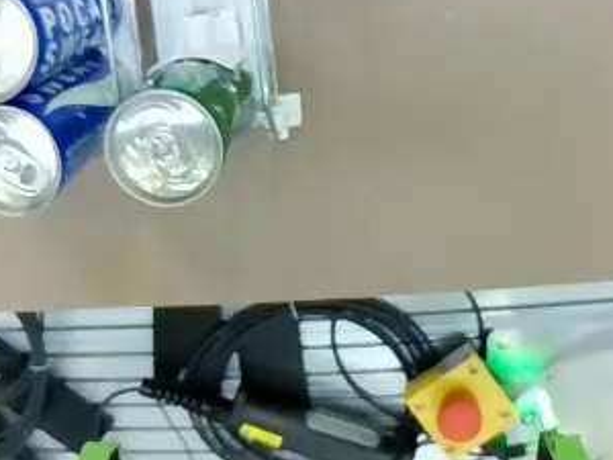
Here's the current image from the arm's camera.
(1) Distance between the surface at (489, 207) and the surface at (430, 121) please
Use m.
Solution: About 0.070 m.
(2) Guess how far the surface at (489, 207) is from the lens. Use m.
Solution: About 0.467 m.
(3) depth of the surface at (520, 48)
Use m.
Solution: About 0.426 m.
